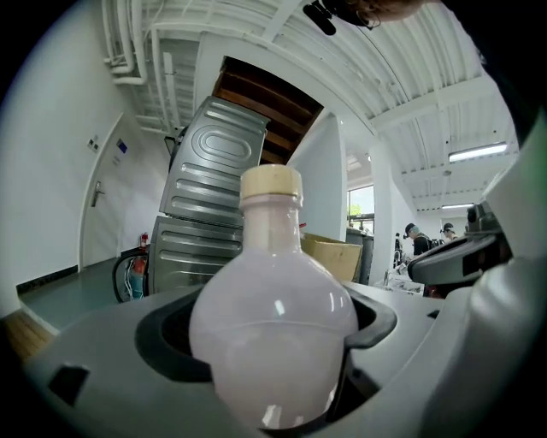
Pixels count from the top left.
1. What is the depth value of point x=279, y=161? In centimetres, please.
187.4cm.
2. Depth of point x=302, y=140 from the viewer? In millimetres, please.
1605mm.
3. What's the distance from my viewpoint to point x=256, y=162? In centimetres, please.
76.8cm.
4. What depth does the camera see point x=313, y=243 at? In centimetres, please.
59.9cm.
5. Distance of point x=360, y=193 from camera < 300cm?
Nope.
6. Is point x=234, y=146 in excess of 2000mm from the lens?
Nope.
